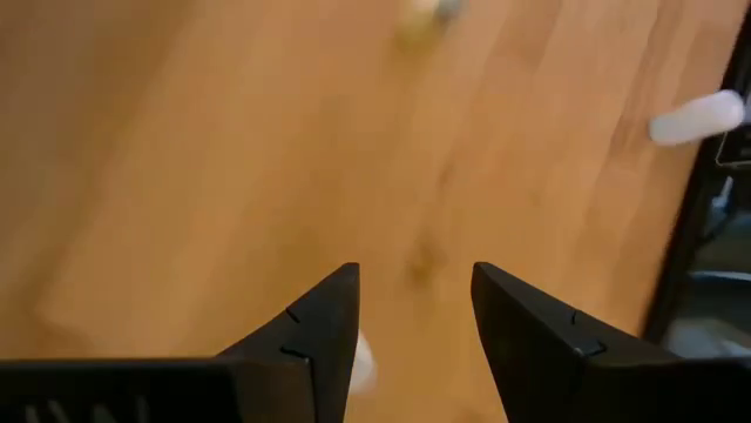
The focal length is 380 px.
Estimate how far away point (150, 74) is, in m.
0.290
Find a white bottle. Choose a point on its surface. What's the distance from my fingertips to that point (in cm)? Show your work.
Where the fingertips would meet: at (414, 281), depth ≈ 11.0 cm
White bottle: at (712, 113), depth ≈ 31.1 cm
Forward = object depth − fingertip depth = 31.1 − 11.0 = 20.1 cm
Right of the fingertips ≈ 26.7 cm
Down from the fingertips ≈ -10.3 cm
Total distance = √(forward² + right² + down²) = √(20.1² + 26.7² + (-10.3)²) = 35.0 cm
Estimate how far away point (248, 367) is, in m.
0.037
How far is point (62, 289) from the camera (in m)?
0.276
